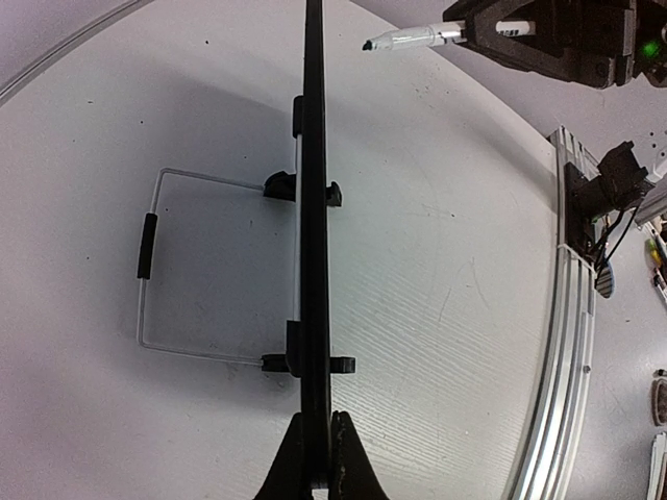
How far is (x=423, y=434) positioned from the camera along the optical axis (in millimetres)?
282

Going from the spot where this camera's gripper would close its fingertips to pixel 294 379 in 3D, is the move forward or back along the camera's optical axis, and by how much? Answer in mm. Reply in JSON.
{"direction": "forward", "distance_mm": 176}

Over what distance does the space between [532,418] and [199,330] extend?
1.200 feet

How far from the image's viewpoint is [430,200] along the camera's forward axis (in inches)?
15.54

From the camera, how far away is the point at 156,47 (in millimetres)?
360

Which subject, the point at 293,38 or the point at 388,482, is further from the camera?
the point at 293,38

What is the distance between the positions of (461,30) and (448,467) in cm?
34.2

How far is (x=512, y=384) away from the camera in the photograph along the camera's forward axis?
33.4 cm

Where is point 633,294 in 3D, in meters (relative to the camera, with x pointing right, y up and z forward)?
(0.575, -0.094, 0.483)

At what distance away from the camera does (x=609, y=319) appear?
0.426m

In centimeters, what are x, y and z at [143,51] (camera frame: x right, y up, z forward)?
(-22.1, 23.5, 35.0)

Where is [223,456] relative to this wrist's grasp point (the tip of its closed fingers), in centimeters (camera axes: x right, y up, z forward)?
(-7.7, -10.9, 13.3)

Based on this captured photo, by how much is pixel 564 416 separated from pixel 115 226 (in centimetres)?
52.3

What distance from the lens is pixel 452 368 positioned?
319mm

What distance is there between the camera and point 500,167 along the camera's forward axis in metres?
0.476

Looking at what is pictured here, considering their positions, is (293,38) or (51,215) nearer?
(51,215)

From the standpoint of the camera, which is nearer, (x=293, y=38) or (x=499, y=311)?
(x=499, y=311)

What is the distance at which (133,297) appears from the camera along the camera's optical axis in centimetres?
25.1

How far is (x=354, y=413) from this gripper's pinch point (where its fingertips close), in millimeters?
202

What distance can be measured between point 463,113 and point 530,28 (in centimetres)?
38.1

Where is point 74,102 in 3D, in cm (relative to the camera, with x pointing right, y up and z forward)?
(-26.9, 15.2, 29.5)

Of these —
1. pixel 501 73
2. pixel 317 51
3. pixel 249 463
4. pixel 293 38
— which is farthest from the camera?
pixel 501 73

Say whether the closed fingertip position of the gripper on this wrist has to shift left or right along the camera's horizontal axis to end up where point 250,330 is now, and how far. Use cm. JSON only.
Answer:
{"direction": "left", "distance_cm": 6.0}

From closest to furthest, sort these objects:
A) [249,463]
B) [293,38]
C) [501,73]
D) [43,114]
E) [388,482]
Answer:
[249,463] < [388,482] < [43,114] < [293,38] < [501,73]

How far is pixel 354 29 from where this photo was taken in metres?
0.500

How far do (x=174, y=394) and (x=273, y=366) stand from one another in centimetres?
8.0

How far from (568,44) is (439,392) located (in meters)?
0.299
